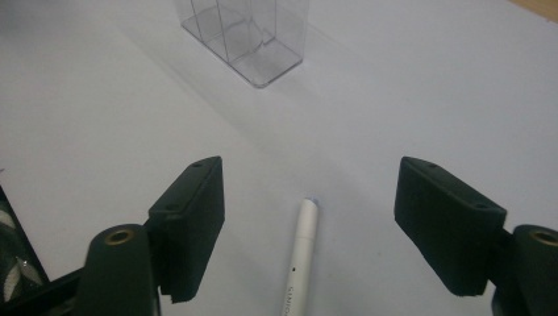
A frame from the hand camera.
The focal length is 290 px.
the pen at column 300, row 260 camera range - 170mm.
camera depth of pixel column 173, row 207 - 70mm.
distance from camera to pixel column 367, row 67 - 271mm.
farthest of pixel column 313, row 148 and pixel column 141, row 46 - Pixel column 141, row 46.
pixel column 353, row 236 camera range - 188mm.
